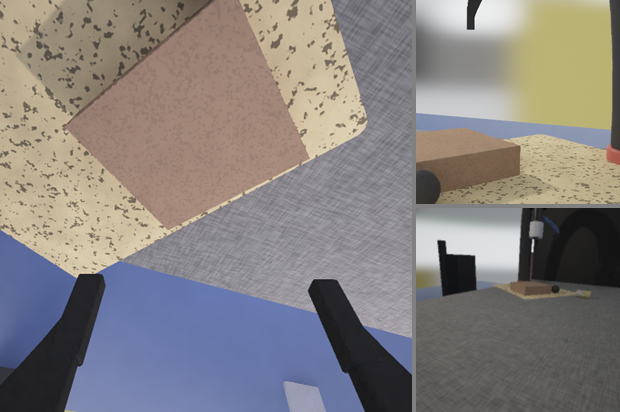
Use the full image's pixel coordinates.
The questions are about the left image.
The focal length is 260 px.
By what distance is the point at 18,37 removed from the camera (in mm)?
194

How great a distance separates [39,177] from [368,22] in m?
0.339

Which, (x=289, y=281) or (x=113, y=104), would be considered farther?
(x=289, y=281)

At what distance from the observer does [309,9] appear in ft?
0.661

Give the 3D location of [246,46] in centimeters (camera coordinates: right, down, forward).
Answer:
(2.7, -10.9, 17.8)

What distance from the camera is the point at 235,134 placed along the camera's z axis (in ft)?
0.712

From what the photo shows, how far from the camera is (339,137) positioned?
0.270 metres

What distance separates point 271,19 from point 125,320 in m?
2.115

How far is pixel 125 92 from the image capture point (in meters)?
0.190

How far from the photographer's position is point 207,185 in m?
0.247

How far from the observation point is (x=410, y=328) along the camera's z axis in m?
0.528

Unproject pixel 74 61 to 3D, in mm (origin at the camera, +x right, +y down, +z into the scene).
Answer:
(-112, -123, 208)

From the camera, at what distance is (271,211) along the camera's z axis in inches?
12.88

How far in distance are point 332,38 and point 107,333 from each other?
7.729ft

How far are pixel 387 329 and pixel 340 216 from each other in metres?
0.338

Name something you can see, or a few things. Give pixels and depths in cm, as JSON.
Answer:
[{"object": "box", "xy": [194, 117], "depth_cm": 20.6}]
